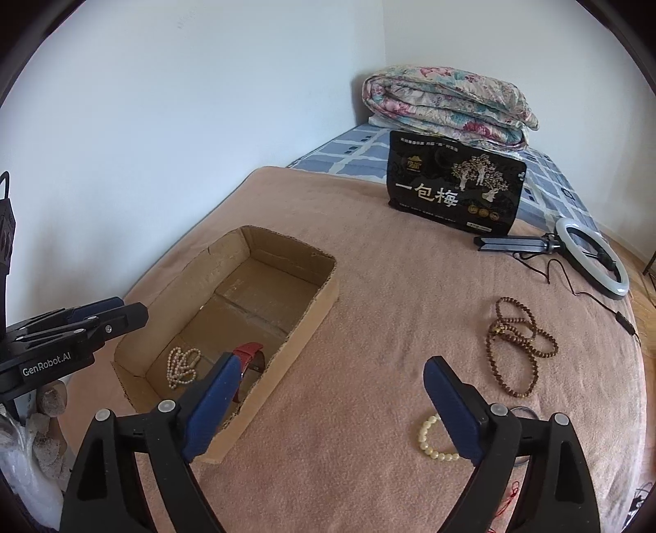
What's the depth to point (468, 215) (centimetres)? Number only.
37.7
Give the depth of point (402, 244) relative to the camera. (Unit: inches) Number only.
15.1
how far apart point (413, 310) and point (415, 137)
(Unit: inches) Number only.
10.9
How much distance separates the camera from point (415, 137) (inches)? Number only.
13.6
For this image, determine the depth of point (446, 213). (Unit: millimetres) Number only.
399
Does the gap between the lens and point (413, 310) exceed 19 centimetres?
yes
